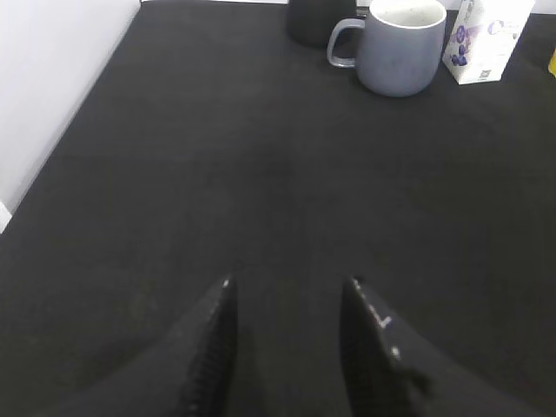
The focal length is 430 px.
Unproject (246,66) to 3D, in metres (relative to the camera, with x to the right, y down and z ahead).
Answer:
(-0.038, -0.152, 0.513)

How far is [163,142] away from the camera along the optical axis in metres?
0.418

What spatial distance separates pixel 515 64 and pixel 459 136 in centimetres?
16.9

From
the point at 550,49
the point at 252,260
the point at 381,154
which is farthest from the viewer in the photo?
the point at 550,49

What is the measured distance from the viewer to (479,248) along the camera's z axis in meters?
0.334

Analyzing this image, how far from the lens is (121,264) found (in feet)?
1.067

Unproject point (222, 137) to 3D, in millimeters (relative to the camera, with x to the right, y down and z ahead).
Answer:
(-55, -56, 424)

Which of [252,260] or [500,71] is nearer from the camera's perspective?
[252,260]

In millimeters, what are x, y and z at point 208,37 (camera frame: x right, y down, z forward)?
(-91, -203, 558)

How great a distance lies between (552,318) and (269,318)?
0.194m

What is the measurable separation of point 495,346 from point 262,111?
0.298 metres

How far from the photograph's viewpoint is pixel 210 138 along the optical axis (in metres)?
0.423

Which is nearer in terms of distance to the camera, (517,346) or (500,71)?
(517,346)

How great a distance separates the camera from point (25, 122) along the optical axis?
1.291ft

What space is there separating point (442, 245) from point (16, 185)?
1.206ft

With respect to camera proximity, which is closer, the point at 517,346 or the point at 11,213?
the point at 517,346

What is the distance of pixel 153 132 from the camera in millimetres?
430

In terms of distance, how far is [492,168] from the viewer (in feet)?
1.291

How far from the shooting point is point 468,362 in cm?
27.6

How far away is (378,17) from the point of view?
16.62 inches

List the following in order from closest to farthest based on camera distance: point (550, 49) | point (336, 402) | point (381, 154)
point (336, 402) → point (381, 154) → point (550, 49)

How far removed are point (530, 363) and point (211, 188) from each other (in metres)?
0.267

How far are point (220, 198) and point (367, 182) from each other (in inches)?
5.19
